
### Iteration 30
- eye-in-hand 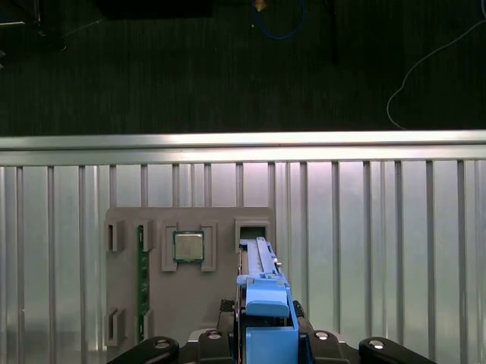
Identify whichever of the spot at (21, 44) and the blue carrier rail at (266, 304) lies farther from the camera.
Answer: spot at (21, 44)
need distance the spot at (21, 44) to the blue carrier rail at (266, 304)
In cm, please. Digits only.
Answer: 151.0

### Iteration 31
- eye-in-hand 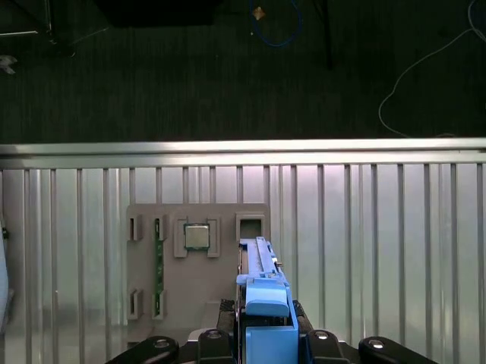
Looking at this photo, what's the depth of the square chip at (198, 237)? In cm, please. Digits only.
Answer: 42.1

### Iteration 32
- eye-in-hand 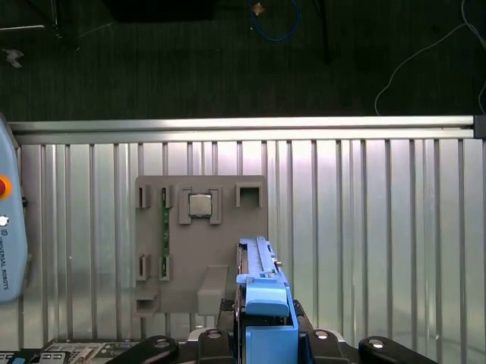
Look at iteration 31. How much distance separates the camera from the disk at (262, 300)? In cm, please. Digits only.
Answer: 12.6

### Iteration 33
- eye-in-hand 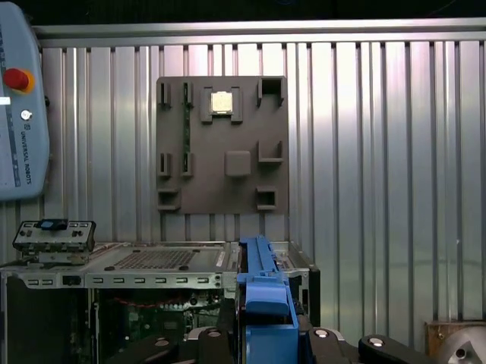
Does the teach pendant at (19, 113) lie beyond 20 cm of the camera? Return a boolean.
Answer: True
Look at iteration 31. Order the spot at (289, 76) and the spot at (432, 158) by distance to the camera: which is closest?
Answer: spot at (432, 158)
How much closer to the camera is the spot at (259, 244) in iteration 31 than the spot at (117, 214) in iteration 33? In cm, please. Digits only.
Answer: 25.0
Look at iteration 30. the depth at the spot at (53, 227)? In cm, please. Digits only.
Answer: 37.3
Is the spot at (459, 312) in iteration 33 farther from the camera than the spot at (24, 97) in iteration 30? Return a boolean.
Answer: False
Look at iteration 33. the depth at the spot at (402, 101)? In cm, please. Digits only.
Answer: 47.9
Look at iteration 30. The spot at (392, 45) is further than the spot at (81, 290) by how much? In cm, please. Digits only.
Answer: 83.3
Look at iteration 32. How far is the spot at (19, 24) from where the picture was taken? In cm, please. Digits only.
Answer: 126.3
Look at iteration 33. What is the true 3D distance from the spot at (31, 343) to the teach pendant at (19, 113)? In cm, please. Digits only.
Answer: 32.0
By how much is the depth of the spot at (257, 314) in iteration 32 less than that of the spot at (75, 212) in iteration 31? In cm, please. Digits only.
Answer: 31.6
